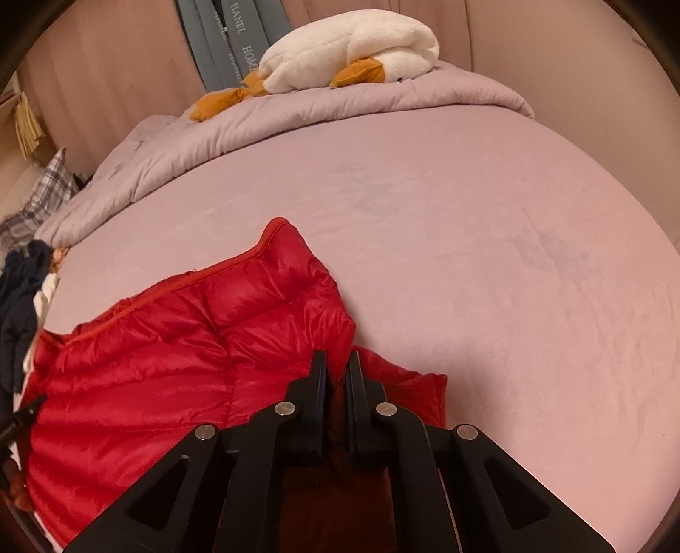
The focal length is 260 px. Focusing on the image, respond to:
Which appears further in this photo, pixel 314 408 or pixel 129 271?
pixel 129 271

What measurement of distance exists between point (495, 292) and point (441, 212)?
10.4cm

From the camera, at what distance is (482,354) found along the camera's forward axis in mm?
152

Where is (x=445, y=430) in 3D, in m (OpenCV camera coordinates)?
(0.034, 0.045, 0.072)

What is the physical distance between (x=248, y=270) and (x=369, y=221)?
14.0 centimetres

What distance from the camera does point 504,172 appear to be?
0.867 ft

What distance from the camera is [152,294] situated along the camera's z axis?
0.507 ft

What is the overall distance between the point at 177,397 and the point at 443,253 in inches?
8.83

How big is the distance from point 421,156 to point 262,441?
1.197ft

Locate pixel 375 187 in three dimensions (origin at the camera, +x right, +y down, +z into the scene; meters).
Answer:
(0.042, -0.120, 0.284)

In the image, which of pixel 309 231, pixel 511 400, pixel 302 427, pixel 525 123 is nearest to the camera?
pixel 302 427

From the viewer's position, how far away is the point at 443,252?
20.9cm

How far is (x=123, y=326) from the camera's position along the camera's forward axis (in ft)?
0.476

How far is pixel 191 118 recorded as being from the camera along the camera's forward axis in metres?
0.619

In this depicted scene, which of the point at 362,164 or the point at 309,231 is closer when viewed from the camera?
the point at 309,231

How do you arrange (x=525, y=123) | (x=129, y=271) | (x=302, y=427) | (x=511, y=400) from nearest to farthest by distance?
(x=302, y=427) < (x=511, y=400) < (x=129, y=271) < (x=525, y=123)

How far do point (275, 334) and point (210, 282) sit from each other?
0.057 meters

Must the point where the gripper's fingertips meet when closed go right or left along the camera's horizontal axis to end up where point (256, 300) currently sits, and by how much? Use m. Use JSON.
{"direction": "left", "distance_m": 0.050}

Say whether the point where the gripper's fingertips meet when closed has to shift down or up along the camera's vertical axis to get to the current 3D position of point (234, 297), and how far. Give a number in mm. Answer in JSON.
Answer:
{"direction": "up", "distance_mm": 33}

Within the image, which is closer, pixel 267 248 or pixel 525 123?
pixel 267 248

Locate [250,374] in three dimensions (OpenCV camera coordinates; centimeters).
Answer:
(-5.1, 4.7, 13.9)

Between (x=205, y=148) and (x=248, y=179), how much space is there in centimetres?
21.6

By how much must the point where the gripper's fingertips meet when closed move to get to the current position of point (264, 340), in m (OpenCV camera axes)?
(-0.044, -0.009, 0.016)

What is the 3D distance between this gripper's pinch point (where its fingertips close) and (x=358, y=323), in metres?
0.060

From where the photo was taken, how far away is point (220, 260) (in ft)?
0.863

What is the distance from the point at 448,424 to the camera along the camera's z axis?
0.132 m

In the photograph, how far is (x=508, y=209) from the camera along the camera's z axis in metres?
0.225
